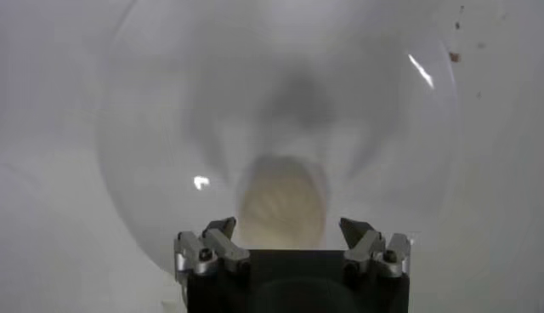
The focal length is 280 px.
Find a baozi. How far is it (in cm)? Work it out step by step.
Location: (282, 200)
Edges: (241, 202), (326, 202)
Apparent size = 326 - 241 = 85 px
True size: about 8.1 cm
Depth = focal length * true size / apparent size = 280 * 8.1 / 85 = 26.7 cm
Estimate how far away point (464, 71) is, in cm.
27.1
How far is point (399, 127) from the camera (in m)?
0.26
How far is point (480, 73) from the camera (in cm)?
27.3
